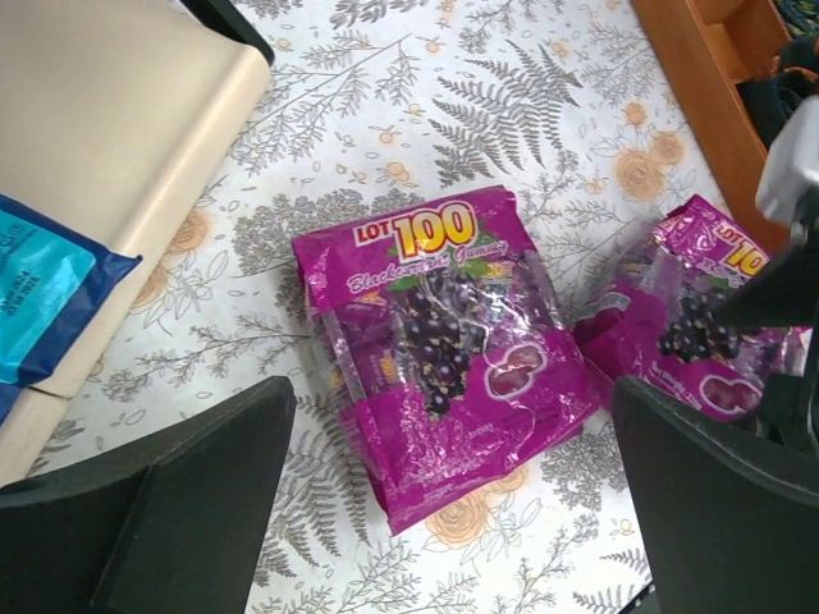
Need to know: does aligning with the blue bag at 18,278 require a leftward move of the jaws? Return JSON.
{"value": true}
What is the depth gap between the gripper fingertips and the magenta candy bag at 454,358, along the approach direction only? Report lengths in centimeters. Return JSON.
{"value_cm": 8.8}
Going 10 cm along the direction the fingers point: short of the blue bag at 18,278 still? Return JSON.
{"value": false}
